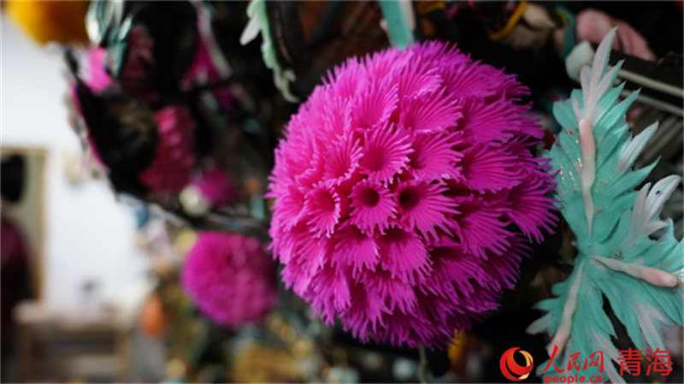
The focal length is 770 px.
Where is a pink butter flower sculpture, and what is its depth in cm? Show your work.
Location: (408, 193)
Edges: (351, 332), (464, 55)
Size in pixels = sqrt((464 - 351)^2 + (332 - 55)^2) = 299 px
Physical size ≈ 11.5 cm
Distance from the camera = focal length * physical size / size in pixels = 770 * 11.5 / 299 = 29.6 cm
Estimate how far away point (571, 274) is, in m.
0.302
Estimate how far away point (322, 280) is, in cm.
30.4
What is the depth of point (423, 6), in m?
0.366
